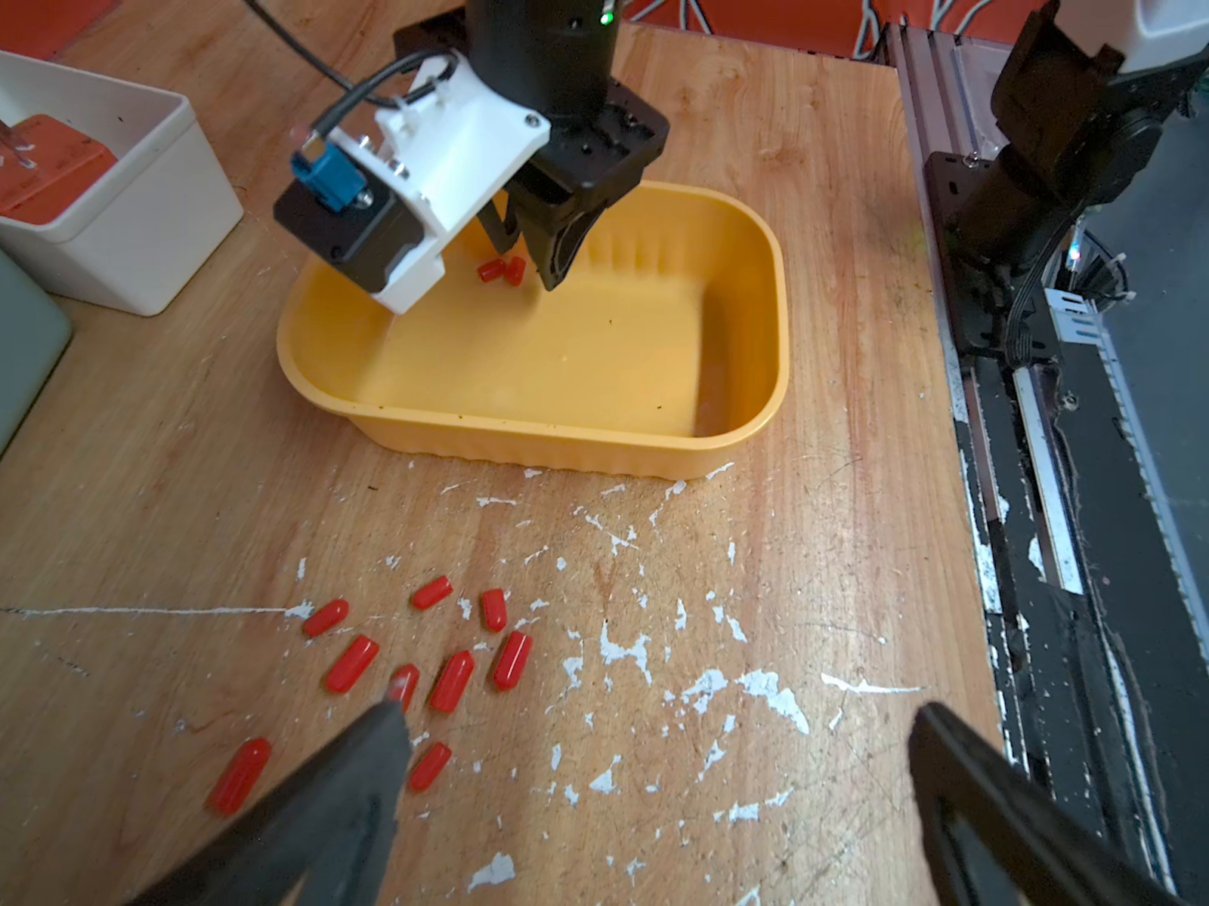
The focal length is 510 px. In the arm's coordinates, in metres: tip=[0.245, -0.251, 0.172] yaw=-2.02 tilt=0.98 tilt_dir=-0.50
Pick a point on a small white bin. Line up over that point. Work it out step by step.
Small white bin: pixel (131, 240)
Going straight down, the gripper lands at: (629, 733)
Error right in the image ≈ -0.279 m
Error up in the image ≈ 0.224 m
Image right, in the arm's axes = (cos(yaw), sin(yaw)) = (cos(-2.02), sin(-2.02)) = (-0.434, -0.901)
Image up, in the arm's axes = (-sin(yaw), cos(yaw)) = (0.901, -0.434)
Move = error right * image right + error up * image up = -0.279 * (-0.434, -0.901) + 0.224 * (0.901, -0.434) = (0.323, 0.154) m
New position = tip + move = (0.245, -0.251) + (0.323, 0.154) = (0.568, -0.097) m
Length of the move = sqrt(0.323^2 + 0.154^2) = 0.358 m
Lined up before the move (within 0.02 m)? 0.358 >= 0.02, so no
